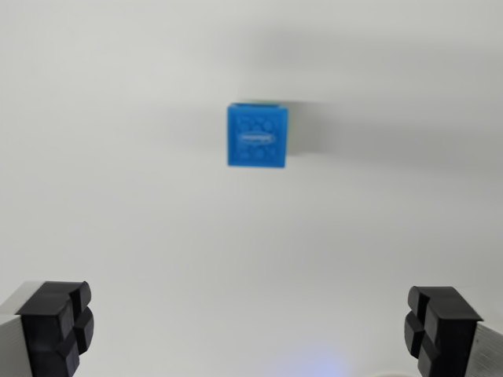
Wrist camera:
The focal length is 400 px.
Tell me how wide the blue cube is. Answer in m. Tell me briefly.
Probably around 0.052 metres.

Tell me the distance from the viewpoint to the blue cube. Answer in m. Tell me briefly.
Close to 0.352 metres.

